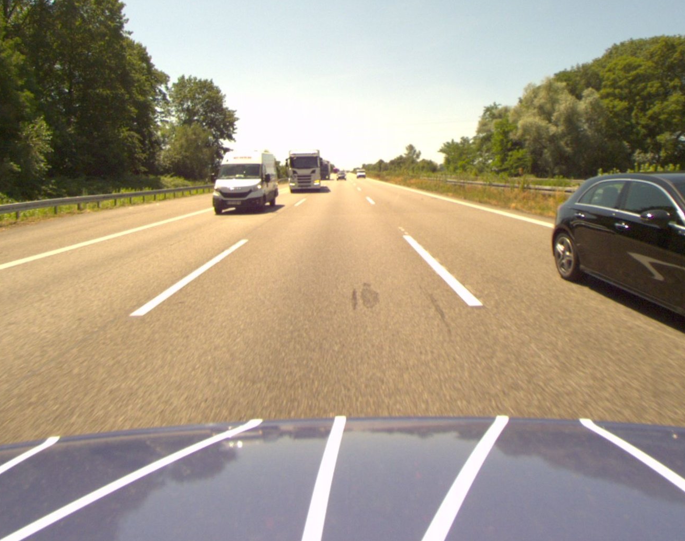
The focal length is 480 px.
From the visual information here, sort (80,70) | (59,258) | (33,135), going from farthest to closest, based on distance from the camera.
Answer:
(80,70) → (33,135) → (59,258)

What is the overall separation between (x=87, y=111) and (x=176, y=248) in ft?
175

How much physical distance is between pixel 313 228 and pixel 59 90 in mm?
47881

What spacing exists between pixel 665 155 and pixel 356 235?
76.0 meters

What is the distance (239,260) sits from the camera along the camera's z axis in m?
9.41

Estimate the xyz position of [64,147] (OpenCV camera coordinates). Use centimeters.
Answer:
(-2599, -1147, 4311)

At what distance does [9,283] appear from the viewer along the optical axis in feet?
26.6

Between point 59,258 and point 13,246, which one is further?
point 13,246

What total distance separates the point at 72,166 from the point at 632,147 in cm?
7550

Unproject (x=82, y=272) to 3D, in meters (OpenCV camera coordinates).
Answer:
(-4.65, -0.02, 8.70)

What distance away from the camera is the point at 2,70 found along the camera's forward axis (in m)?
34.9

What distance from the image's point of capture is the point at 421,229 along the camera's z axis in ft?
42.9

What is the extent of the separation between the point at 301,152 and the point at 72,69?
1456 inches

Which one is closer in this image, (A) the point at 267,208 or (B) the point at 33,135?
(A) the point at 267,208

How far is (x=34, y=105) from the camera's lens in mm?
36677

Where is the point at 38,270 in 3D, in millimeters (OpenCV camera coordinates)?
(-5633, -43, 8986)

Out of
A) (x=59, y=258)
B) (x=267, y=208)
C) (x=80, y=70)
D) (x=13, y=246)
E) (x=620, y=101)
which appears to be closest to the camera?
(x=59, y=258)

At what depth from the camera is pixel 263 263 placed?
9.01 meters

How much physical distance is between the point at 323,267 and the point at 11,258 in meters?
7.06

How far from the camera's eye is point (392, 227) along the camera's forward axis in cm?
1371

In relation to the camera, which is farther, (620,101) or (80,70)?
(620,101)

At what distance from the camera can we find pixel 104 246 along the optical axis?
1182 cm

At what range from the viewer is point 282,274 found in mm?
7996
